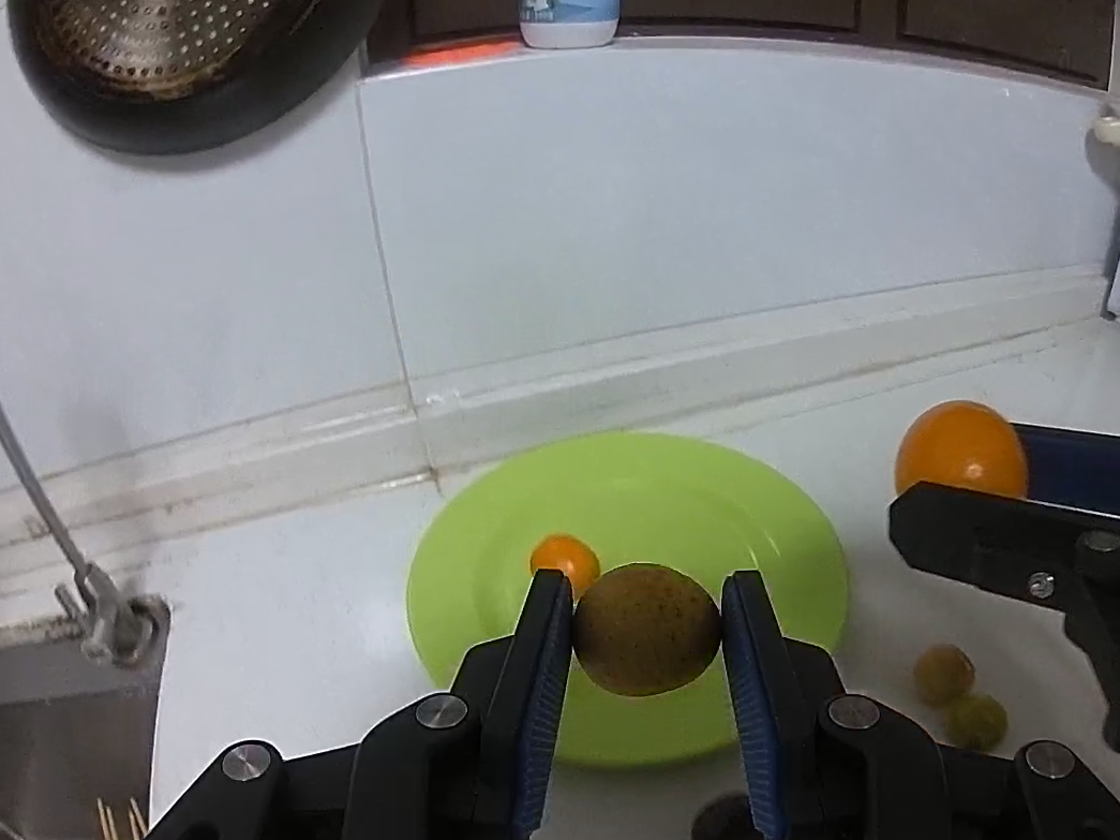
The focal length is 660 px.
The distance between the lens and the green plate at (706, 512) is 37 cm.
